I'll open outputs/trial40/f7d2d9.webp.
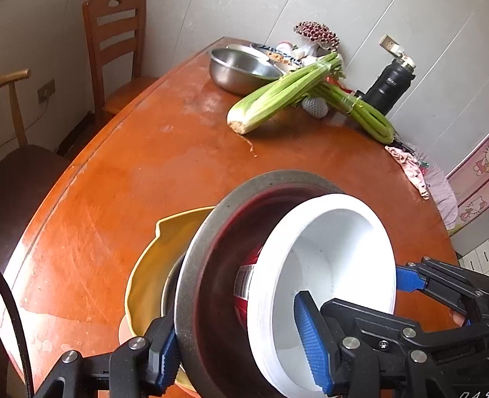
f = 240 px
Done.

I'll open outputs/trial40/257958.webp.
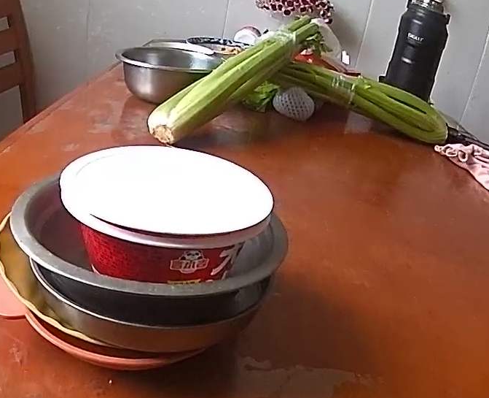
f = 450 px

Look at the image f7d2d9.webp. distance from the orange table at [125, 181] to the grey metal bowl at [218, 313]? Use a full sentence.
The direct distance between the orange table at [125, 181] and the grey metal bowl at [218, 313] works out to 19.2cm.

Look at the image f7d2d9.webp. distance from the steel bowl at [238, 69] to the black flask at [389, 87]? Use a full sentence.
The vector from the steel bowl at [238, 69] to the black flask at [389, 87] has a length of 53.7cm.

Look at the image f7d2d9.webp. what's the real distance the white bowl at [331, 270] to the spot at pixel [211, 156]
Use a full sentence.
The vector from the white bowl at [331, 270] to the spot at pixel [211, 156] has a length of 21.6cm.

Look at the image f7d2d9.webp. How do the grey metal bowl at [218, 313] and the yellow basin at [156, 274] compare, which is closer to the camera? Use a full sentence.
Between the grey metal bowl at [218, 313] and the yellow basin at [156, 274], the one closer to the camera is the grey metal bowl.

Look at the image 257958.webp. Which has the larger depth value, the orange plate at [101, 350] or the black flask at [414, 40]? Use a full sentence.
Ranking the orange plate at [101, 350] and the black flask at [414, 40] by depth, the farther comes out as the black flask.

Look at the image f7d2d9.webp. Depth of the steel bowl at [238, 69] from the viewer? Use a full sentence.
The distance from the camera to the steel bowl at [238, 69] is 39.8cm.

